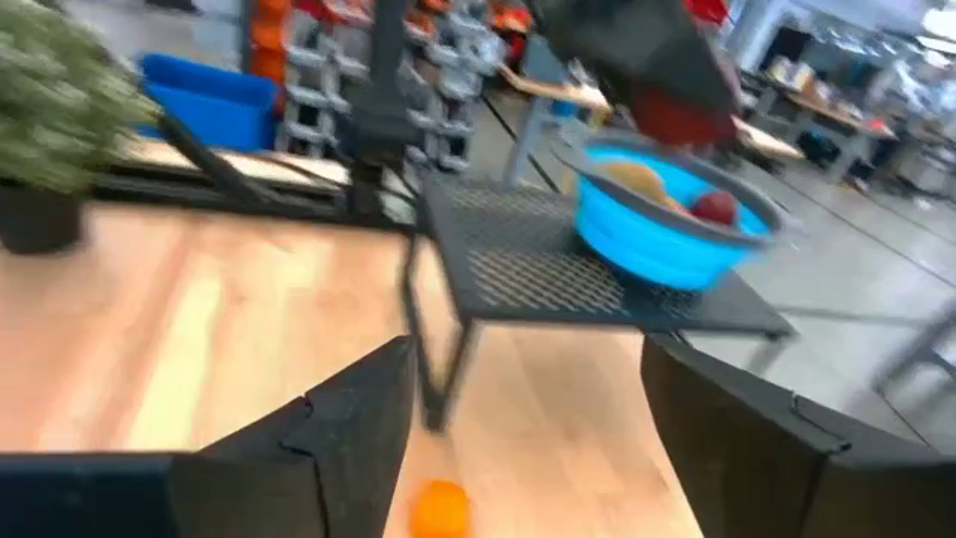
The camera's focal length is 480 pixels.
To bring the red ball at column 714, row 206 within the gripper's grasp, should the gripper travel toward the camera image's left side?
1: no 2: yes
1
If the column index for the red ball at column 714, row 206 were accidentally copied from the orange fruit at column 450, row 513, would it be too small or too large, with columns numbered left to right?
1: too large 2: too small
2
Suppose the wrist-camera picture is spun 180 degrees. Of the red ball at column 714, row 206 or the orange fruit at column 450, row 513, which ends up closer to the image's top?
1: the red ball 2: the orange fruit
2
